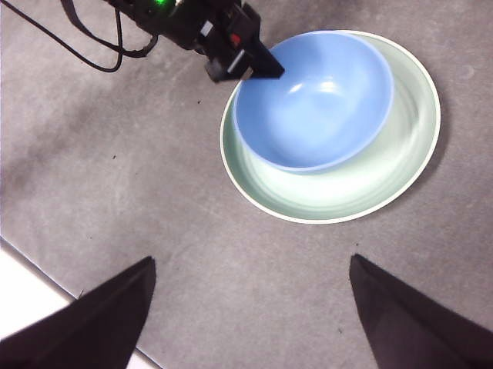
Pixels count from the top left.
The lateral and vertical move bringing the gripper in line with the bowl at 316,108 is 6 centimetres to the right and 2 centimetres up.
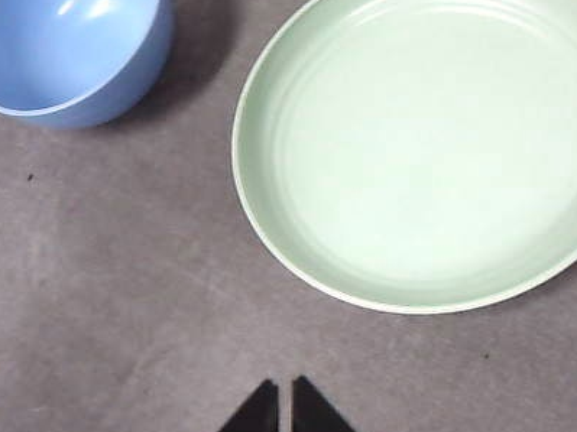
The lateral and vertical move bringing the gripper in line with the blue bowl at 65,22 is 14 centimetres to the left and 5 centimetres up.
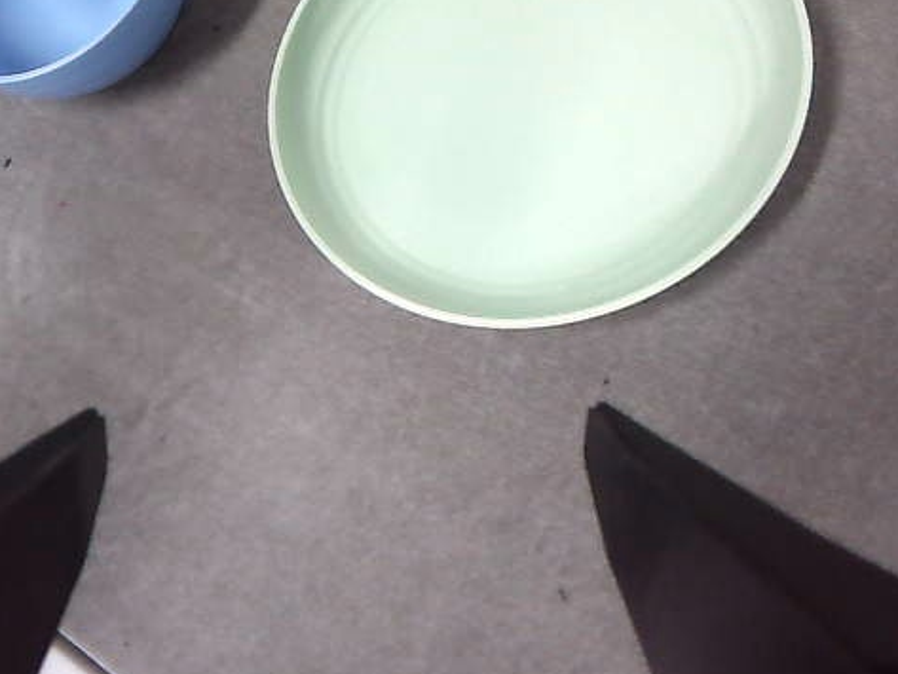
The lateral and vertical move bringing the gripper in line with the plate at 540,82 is 8 centimetres to the right and 0 centimetres up.
